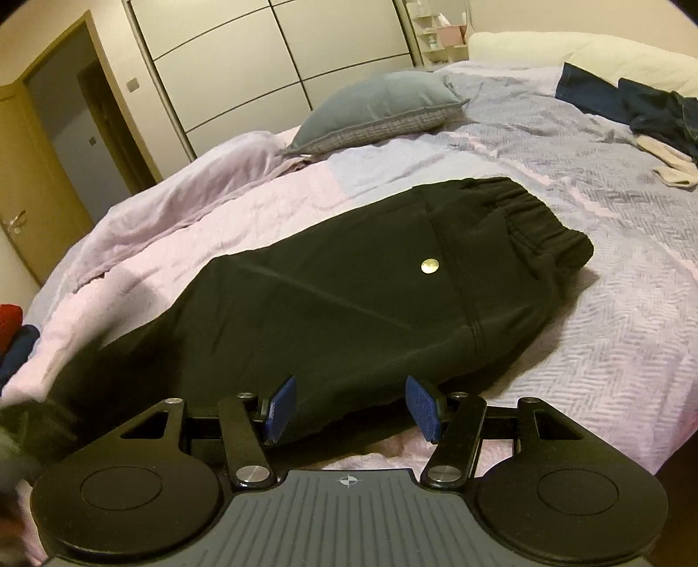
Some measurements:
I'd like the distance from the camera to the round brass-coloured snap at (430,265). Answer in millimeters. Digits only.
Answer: 219
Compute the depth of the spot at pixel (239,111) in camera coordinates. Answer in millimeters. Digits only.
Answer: 1497
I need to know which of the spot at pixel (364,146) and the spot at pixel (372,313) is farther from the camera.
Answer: spot at pixel (364,146)
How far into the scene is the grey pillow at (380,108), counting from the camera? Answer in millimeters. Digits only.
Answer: 535
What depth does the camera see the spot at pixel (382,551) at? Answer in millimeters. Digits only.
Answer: 39
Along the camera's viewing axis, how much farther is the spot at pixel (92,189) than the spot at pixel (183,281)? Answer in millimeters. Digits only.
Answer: 1208
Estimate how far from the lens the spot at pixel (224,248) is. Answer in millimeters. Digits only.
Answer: 488
